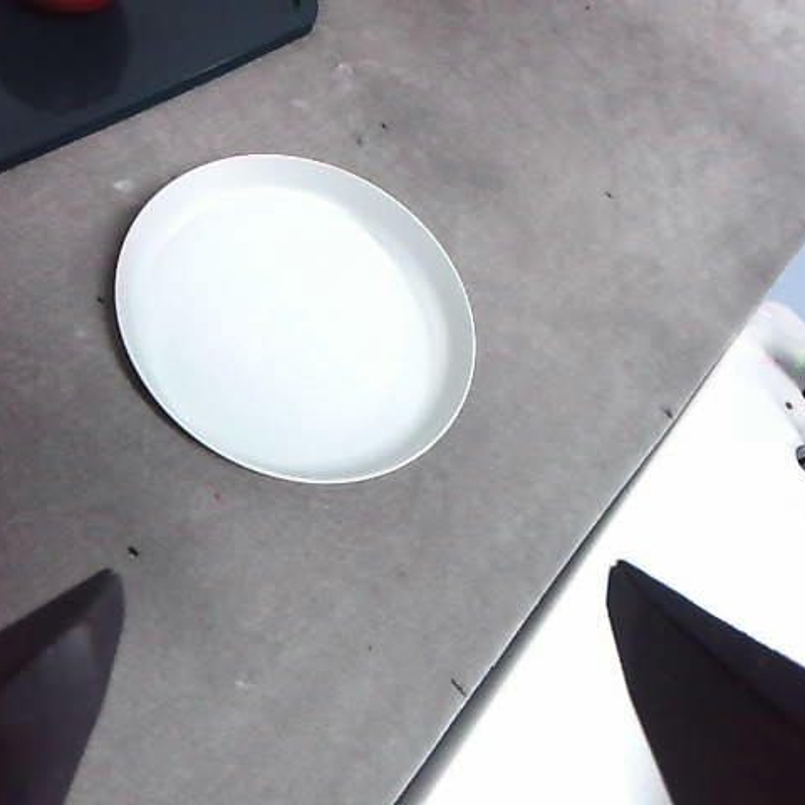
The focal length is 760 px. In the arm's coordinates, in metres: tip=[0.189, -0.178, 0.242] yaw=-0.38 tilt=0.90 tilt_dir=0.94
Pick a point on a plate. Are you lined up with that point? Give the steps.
Plate: pixel (292, 316)
Going straight down, the gripper lands at: (212, 732)
Gap right in the image ≈ 0.021 m
Gap up in the image ≈ 0.198 m
Image right, in the arm's axes = (cos(yaw), sin(yaw)) = (cos(-0.38), sin(-0.38)) = (0.929, -0.371)
Image up, in the arm's axes = (-sin(yaw), cos(yaw)) = (0.371, 0.929)
Move = gap right · image right + gap up · image up = 0.021 · (0.929, -0.371) + 0.198 · (0.371, 0.929) = (0.093, 0.176) m
Target = tip + move = (0.189, -0.178) + (0.093, 0.176) = (0.282, -0.002) m
Length of the move = √(0.093² + 0.176²) = 0.199 m
Lined up (within 0.02 m)? 0.199 ≥ 0.02, so no
